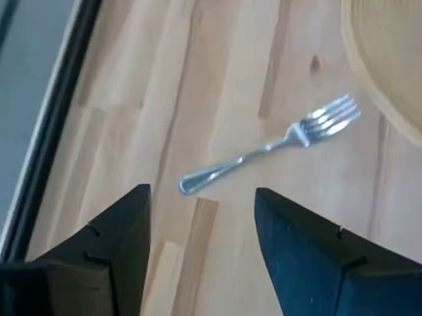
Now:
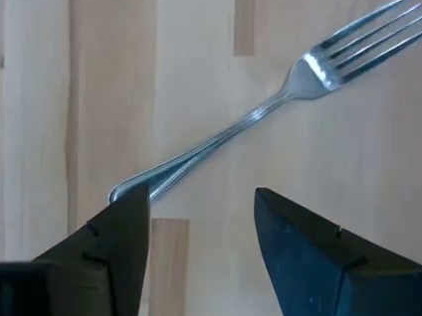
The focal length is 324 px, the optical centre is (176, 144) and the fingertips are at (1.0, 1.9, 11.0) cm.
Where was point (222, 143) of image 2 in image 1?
[245, 162]
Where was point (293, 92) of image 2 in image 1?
[288, 141]
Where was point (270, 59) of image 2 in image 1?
[277, 122]
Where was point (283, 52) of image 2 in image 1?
[284, 119]
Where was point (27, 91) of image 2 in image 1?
[150, 121]
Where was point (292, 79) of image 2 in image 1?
[287, 135]
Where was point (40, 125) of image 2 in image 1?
[152, 138]
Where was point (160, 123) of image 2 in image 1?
[213, 146]
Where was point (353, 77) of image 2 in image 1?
[322, 141]
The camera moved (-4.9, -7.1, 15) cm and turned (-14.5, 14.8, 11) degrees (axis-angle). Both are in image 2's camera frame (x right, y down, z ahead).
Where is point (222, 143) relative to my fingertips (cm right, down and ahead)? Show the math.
In image 1: (245, 162)
Lens distortion: small
Corrected for the turn = (245, 162) rotated by (14.5, -14.8, -11) degrees = (155, 74)
Shift in y = 74 − 143 = -69 px
Pixels from centre = 74 − 144 = -70 px
Depth = (focal length × move down − pixels from centre × move ahead) / shift = (324 × (-7.1) − (-70) × 15) / (-69) = (-2300.4 − (-1050)) / (-69) = -1250.4 / (-69) = 18.1 cm
Right of the camera = (x − centre x) × depth / focal length = (222 − 176) × 18.1 / 324 = 2.6 cm
Down from the camera = (y − centre y) × depth / focal length = (143 − 144) × 18.1 / 324 = -0.1 cm
From the fingertips = (right, down, depth) − fingertips = (2.6, -0.1, 18.1) − (1.0, 1.9, 11.0) = (1.6, -2.0, 7.1) cm
Would the fingertips close on that exact spot? no
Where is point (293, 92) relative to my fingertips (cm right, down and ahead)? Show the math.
In image 1: (288, 141)
Lens distortion: small
Corrected for the turn = (288, 141) rotated by (14.5, -14.8, -11) degrees = (192, 46)
Shift in x = 192 − 293 = -101 px
Pixels from centre = 192 − 176 = 16 px
Depth = (focal length × move right − pixels from centre × move ahead) / shift = (324 × (-4.9) − 16 × 15) / (-101) = (-1587.6 − 240) / (-101) = -1827.6 / (-101) = 18.1 cm
Right of the camera = (x − centre x) × depth / focal length = (293 − 176) × 18.1 / 324 = 6.5 cm
Down from the camera = (y − centre y) × depth / focal length = (92 − 144) × 18.1 / 324 = -2.9 cm
From the fingertips = (right, down, depth) − fingertips = (6.5, -2.9, 18.1) − (1.0, 1.9, 11.0) = (5.5, -4.8, 7.1) cm
Would the fingertips close on that exact spot? no
